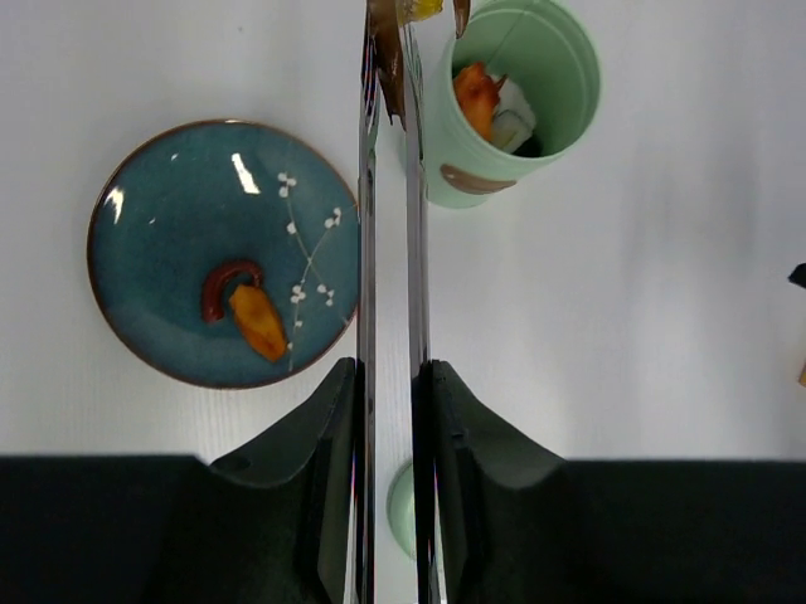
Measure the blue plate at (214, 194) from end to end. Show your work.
Actual size: about 20.5 cm
Opposite edges: (87, 254), (357, 254)
Size in the image = 357 - 87 = 270 px
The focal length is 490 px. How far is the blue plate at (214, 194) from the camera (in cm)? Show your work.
Distance from the camera = focal length * actual size / size in the image = 490 * 20.5 / 270 = 37.2 cm
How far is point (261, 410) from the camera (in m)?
0.421
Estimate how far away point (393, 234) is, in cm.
43.5
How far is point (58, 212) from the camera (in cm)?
38.9
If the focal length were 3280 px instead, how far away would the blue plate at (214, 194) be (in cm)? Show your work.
Distance from the camera = focal length * actual size / size in the image = 3280 * 20.5 / 270 = 249.0 cm
